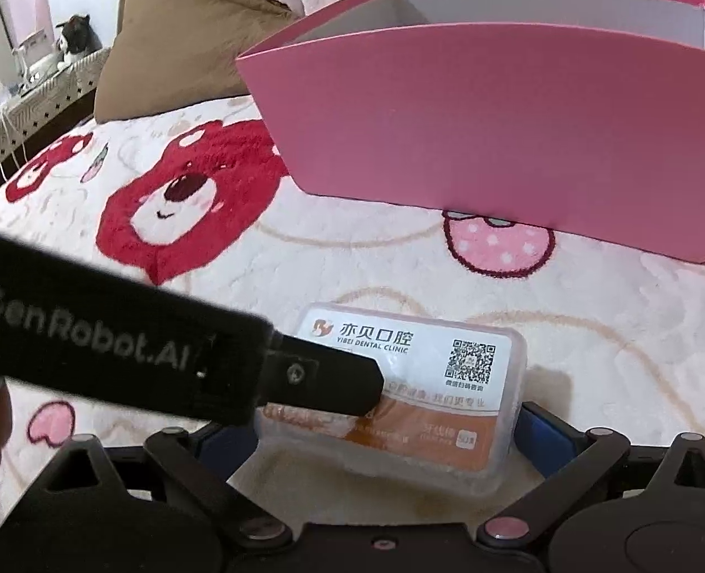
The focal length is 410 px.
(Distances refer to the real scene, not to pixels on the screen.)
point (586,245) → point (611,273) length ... 2.0cm
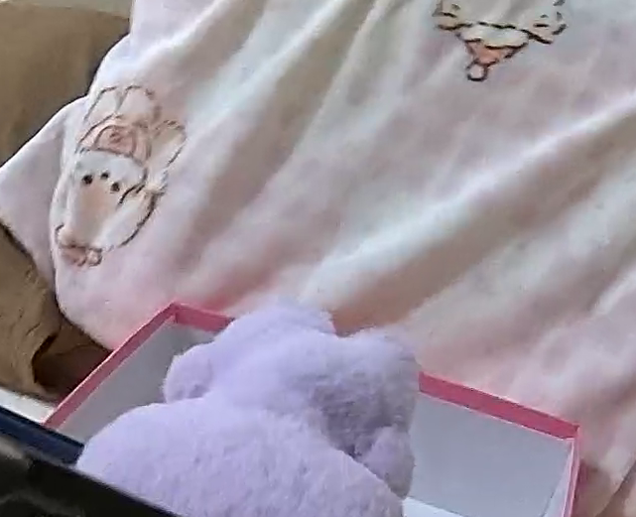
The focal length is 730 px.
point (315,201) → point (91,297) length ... 16.8cm
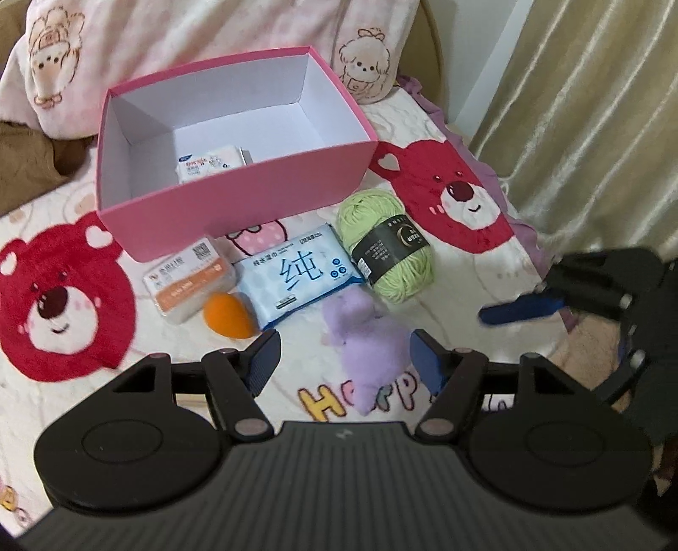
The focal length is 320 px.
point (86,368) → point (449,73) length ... 100.0cm
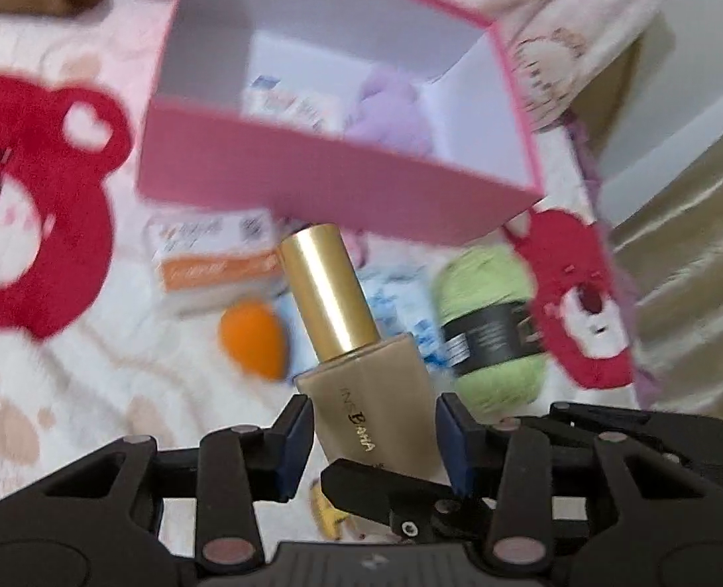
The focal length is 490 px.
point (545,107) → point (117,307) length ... 47.8cm
